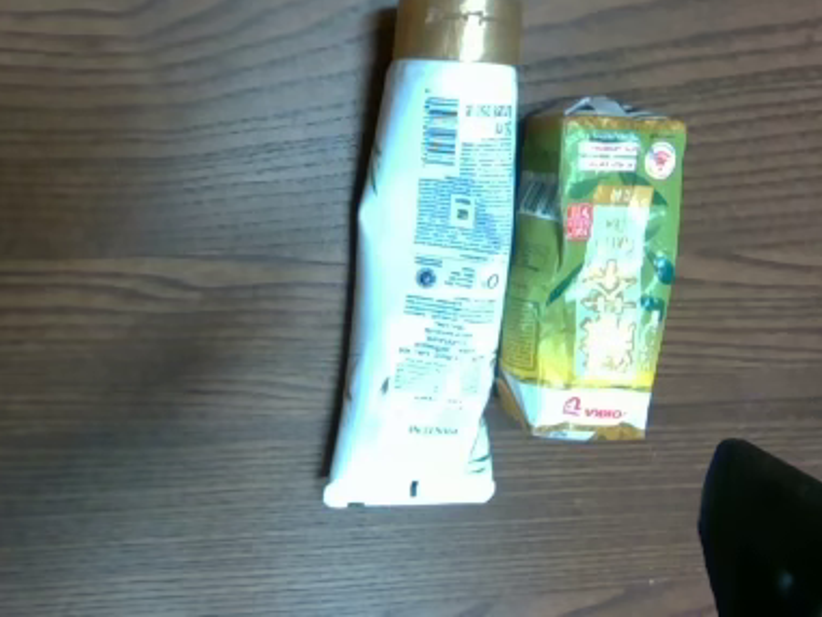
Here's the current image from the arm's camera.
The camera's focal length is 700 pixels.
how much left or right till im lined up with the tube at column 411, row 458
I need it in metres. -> Maybe 0.036m right.
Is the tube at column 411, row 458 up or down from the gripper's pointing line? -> It's down in the gripper's frame.
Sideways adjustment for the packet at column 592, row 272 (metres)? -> 0.100m right, approximately.
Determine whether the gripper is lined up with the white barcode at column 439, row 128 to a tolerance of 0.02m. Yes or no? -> No
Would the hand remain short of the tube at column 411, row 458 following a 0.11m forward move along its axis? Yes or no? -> Yes
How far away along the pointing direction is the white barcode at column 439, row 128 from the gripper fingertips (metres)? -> Still 0.179m.
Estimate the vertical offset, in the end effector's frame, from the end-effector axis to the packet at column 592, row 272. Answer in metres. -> You'd move 0.056m down.
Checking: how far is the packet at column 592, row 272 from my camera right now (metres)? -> 0.260m from the camera.
